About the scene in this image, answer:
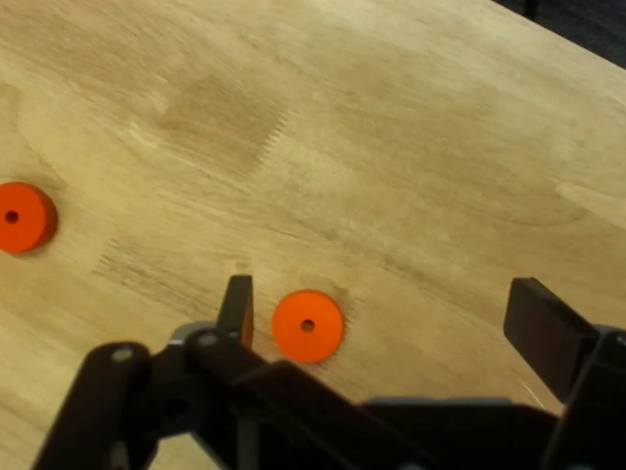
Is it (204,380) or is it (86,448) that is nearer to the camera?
(86,448)

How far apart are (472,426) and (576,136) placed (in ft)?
0.697

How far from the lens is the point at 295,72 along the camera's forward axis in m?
0.249

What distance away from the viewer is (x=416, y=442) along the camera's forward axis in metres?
0.083

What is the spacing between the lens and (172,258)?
25.2 centimetres

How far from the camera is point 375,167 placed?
0.252 m

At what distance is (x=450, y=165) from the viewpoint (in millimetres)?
253

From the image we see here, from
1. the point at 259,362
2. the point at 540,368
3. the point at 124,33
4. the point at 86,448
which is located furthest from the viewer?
the point at 124,33

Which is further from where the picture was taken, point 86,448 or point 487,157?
point 487,157

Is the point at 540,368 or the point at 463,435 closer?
the point at 463,435

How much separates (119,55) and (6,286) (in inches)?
5.44

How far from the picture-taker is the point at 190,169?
25.0cm

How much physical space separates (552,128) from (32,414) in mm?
315

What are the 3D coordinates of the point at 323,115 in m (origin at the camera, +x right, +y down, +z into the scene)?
(0.005, -0.062, 0.250)

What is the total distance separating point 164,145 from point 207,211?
0.136 ft

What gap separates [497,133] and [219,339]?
0.648 ft

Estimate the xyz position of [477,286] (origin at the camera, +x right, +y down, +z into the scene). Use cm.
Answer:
(8.6, 2.7, 25.6)

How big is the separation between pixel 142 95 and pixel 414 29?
0.145 meters

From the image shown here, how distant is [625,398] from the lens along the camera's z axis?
0.296 ft

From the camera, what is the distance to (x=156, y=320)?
25.3 cm

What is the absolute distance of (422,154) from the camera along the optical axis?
0.252m

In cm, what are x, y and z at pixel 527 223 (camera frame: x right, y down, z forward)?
(11.1, -0.6, 25.5)

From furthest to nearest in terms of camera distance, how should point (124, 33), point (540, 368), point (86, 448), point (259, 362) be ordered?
point (124, 33), point (540, 368), point (259, 362), point (86, 448)
